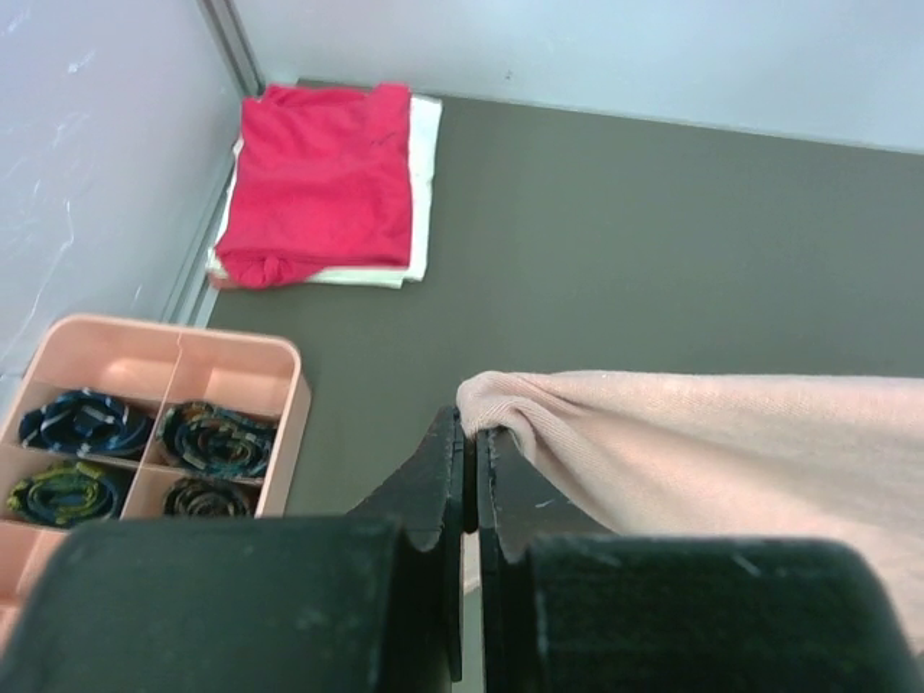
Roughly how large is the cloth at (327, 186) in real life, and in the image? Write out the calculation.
Physical size ≈ 19.0 cm
Edges: (236, 186), (409, 186)
Size in pixels = 409 − 236 = 173 px
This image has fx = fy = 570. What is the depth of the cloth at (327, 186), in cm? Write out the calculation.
Distance from the camera = focal length × physical size / size in pixels = 570 × 19.0 / 173 = 62.6 cm
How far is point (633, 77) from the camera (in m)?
0.68
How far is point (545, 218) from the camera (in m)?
0.66
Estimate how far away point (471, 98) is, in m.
0.73
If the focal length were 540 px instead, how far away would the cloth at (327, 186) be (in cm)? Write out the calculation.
Distance from the camera = focal length × physical size / size in pixels = 540 × 19.0 / 173 = 59.3 cm
